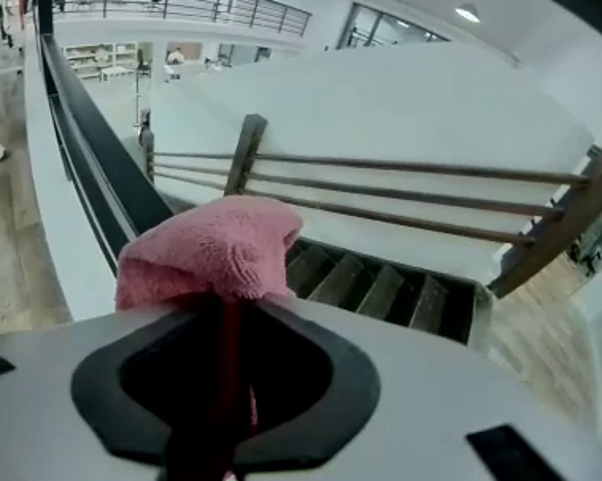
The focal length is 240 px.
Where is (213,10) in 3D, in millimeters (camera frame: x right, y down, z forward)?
(-1722, -5244, 3657)

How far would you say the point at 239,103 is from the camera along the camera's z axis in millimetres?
1919

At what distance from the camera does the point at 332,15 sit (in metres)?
5.75

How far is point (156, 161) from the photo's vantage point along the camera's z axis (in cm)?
335.9

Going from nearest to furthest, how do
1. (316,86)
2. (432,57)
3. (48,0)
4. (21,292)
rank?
(48,0)
(21,292)
(432,57)
(316,86)

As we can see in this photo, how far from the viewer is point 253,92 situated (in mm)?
1787

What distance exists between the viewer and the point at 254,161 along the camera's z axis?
6.963 feet

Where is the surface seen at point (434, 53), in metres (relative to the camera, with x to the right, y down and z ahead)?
(0.805, -0.936, 1.049)

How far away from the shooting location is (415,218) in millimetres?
1558

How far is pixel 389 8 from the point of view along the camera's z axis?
498.3cm

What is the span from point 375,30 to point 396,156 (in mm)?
7504

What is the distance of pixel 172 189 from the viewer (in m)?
3.36

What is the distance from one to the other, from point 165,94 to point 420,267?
3432mm

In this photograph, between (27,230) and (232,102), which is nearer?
(27,230)

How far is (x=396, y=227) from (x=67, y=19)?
5.47 metres

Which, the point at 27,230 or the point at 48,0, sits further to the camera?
the point at 27,230

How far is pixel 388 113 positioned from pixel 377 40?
7317mm
